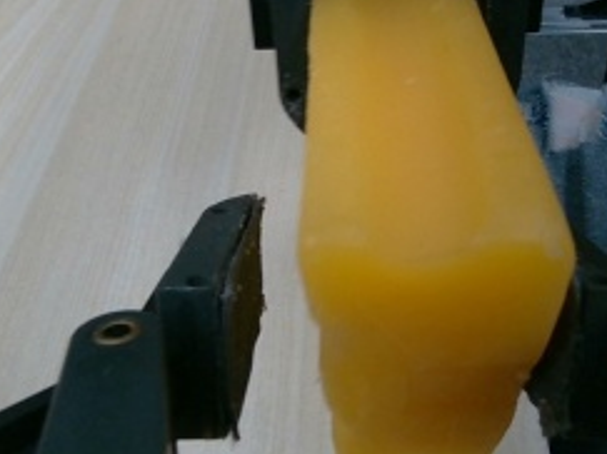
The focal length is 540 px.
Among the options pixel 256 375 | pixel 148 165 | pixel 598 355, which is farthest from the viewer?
pixel 148 165

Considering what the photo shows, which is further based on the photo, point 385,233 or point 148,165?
point 148,165

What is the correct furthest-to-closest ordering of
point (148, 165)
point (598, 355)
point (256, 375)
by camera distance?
point (148, 165) → point (256, 375) → point (598, 355)

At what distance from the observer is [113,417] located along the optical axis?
0.178 feet

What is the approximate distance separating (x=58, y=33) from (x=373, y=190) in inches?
10.67

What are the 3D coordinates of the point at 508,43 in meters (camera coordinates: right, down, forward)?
(0.040, -0.036, 0.102)

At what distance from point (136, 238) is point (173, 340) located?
0.481 ft

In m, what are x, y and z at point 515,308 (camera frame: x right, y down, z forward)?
(0.027, 0.010, 0.068)

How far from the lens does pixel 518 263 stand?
6.6cm

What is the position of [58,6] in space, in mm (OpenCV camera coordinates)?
(-135, -123, 299)

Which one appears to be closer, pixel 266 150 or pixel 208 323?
pixel 208 323

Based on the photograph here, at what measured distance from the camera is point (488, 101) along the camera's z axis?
0.081 meters

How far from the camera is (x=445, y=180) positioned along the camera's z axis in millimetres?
73

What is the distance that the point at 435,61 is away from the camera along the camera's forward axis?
0.087 m

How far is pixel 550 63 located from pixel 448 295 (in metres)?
1.341

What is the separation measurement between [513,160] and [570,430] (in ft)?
0.121

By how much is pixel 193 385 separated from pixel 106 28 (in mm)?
262

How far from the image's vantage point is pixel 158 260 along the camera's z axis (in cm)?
20.5

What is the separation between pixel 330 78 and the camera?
0.086 meters

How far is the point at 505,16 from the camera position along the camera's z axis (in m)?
0.099

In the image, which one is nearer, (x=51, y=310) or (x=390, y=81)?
(x=390, y=81)

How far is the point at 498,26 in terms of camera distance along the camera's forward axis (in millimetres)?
100

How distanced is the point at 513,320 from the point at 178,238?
6.27 inches
